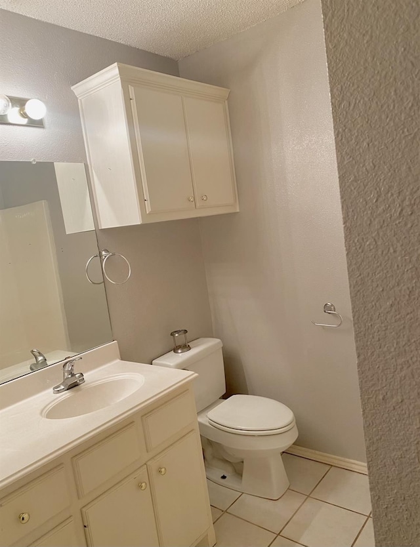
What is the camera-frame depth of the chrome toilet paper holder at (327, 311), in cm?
231.2
